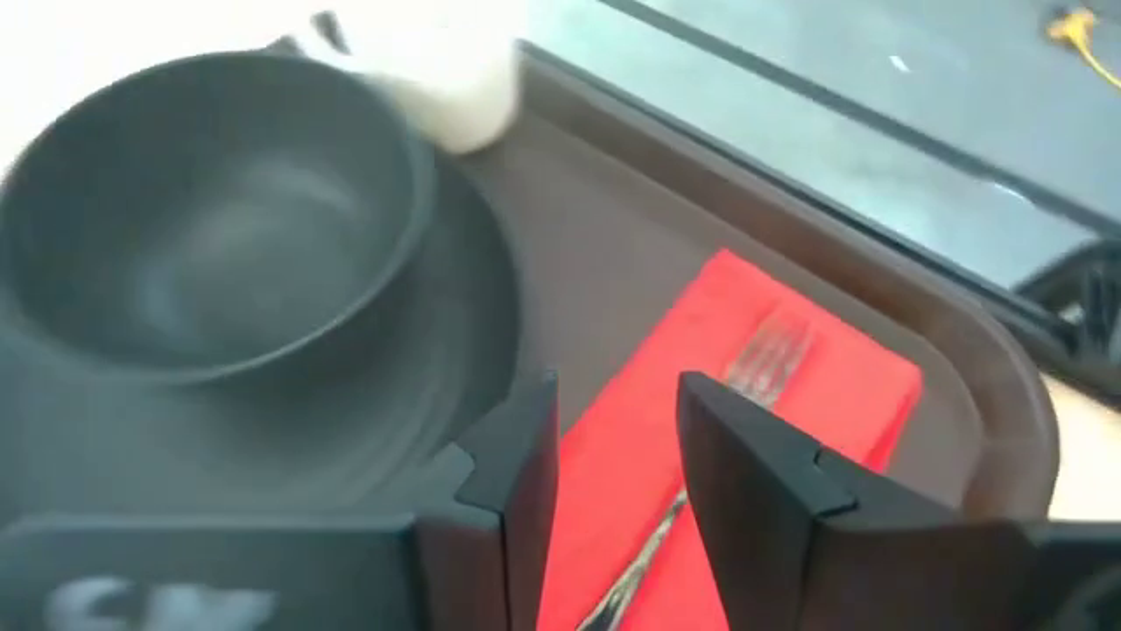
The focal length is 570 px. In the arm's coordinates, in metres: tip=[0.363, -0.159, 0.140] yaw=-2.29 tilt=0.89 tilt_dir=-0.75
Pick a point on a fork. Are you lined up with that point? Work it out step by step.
Fork: pixel (755, 365)
Going straight down, the gripper lands at: (572, 532)
Gap right in the picture ≈ 0.087 m
Gap up in the picture ≈ 0.075 m
Picture right, in the arm's axes = (cos(yaw), sin(yaw)) = (cos(-2.29), sin(-2.29)) = (-0.659, -0.752)
Picture up, in the arm's axes = (-sin(yaw), cos(yaw)) = (0.752, -0.659)
Move = gap right * picture right + gap up * picture up = 0.087 * (-0.659, -0.752) + 0.075 * (0.752, -0.659) = (-0.001, -0.115) m
Target = tip + move = (0.363, -0.159) + (-0.001, -0.115) = (0.362, -0.274) m
Distance to move = sqrt((-0.001)^2 + (-0.115)^2) = 0.115 m
Lined up (within 0.02 m)? 0.115 >= 0.02, so no
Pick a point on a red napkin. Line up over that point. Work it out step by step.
Red napkin: pixel (845, 397)
Going straight down, the gripper lands at: (572, 532)
Gap right in the picture ≈ 0.127 m
Gap up in the picture ≈ 0.060 m
Picture right, in the arm's axes = (cos(yaw), sin(yaw)) = (cos(-2.29), sin(-2.29)) = (-0.659, -0.752)
Picture up, in the arm's axes = (-sin(yaw), cos(yaw)) = (0.752, -0.659)
Move = gap right * picture right + gap up * picture up = 0.127 * (-0.659, -0.752) + 0.060 * (0.752, -0.659) = (-0.039, -0.135) m
Target = tip + move = (0.363, -0.159) + (-0.039, -0.135) = (0.324, -0.294) m
Distance to move = sqrt((-0.039)^2 + (-0.135)^2) = 0.141 m
Lined up to begin with (within 0.02 m)? 0.141 >= 0.02, so no
